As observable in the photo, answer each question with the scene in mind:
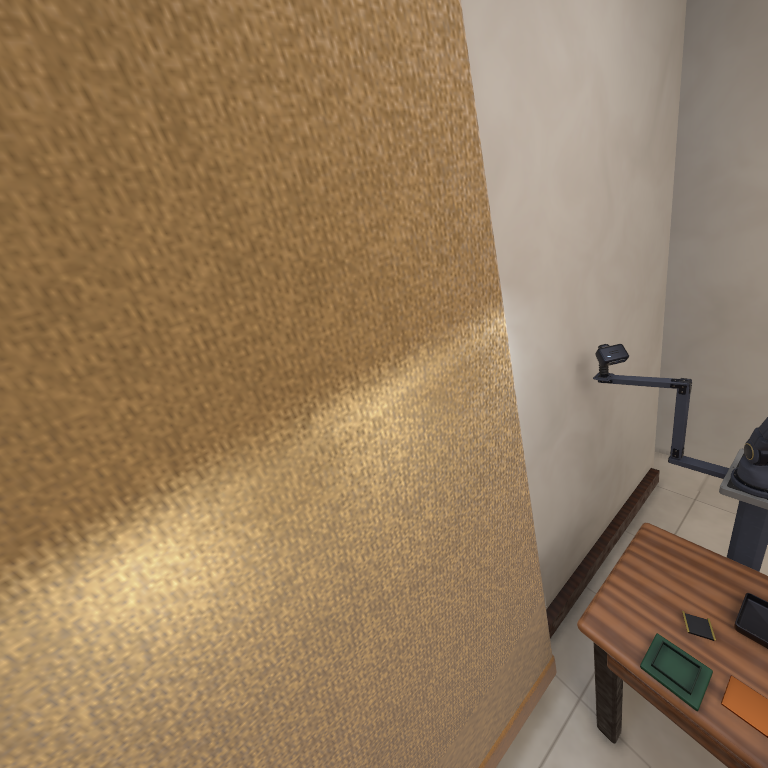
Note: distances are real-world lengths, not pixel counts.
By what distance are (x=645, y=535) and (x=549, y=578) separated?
0.59 m

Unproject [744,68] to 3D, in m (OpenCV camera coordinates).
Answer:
(1.652, -1.446, 1.368)

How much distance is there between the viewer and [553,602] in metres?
1.63

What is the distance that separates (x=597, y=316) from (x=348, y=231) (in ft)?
4.37

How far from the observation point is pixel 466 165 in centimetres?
55.2

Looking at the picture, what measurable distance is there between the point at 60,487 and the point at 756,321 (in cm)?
284.2

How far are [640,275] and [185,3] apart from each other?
190.8 cm

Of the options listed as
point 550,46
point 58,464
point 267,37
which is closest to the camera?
point 58,464

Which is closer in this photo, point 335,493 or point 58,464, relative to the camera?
point 58,464

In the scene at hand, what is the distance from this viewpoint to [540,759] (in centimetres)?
125.0

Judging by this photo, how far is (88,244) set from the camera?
0.31m

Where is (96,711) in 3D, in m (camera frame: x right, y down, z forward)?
(-0.374, 0.426, 0.388)

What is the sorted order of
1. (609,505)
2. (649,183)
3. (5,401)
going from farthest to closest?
(609,505)
(649,183)
(5,401)

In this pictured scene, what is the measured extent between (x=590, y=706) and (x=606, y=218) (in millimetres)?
2124

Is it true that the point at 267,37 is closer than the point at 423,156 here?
Yes

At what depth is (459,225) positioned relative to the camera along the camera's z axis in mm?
569

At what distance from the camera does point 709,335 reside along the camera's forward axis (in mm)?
1862

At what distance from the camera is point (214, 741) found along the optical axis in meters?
0.49

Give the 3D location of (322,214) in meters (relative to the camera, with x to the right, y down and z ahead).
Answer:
(-0.088, -0.244, 0.429)

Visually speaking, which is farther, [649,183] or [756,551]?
[649,183]

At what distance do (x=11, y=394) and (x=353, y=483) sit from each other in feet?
1.43

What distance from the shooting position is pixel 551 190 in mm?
997

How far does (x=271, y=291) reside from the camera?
41.1 cm
